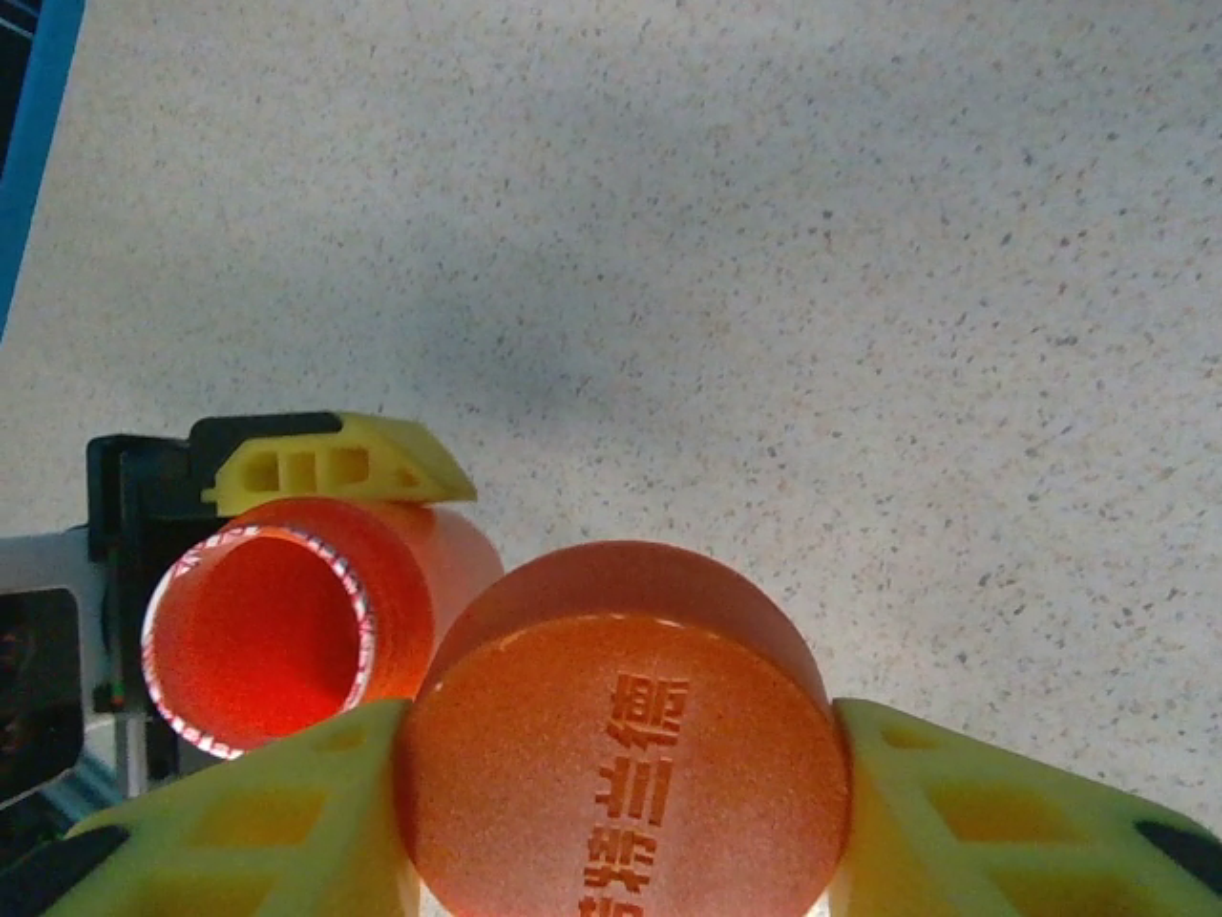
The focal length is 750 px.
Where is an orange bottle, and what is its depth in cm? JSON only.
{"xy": [270, 640], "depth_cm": 14.8}
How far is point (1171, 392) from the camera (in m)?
0.268
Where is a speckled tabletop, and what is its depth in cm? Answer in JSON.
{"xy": [802, 251], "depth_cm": 32.8}
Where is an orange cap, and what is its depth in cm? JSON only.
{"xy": [621, 747], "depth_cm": 8.0}
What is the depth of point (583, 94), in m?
0.379
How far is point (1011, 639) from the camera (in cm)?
28.5
